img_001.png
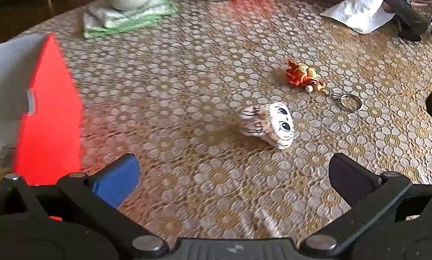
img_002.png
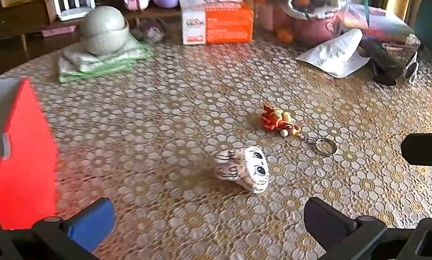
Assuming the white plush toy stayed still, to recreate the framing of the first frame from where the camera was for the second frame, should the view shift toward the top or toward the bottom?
Toward the bottom.

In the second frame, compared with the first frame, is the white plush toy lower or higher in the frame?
Lower.

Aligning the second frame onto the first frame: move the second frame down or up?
Up.

